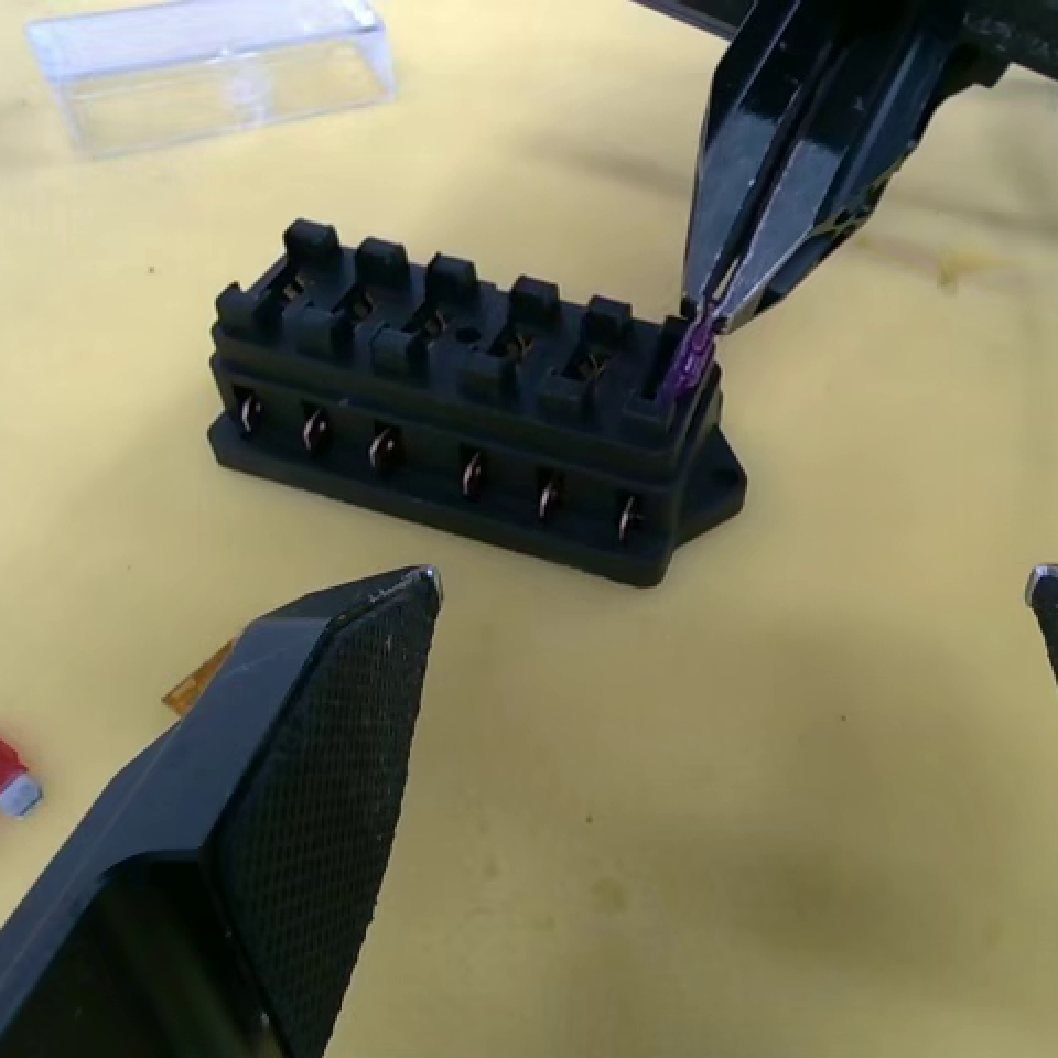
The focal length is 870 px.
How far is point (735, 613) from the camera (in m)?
0.166
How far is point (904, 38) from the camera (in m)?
0.139
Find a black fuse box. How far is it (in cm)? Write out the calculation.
Location: (439, 397)
Edges: (217, 324), (746, 478)
Size in the image = sqrt((746 - 217)**2 + (478 - 324)**2) = 551 px
Physical size ~ 10.6 cm
Distance = focal length * physical size / size in the image = 870 * 10.6 / 551 = 16.7 cm
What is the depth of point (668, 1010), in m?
0.121
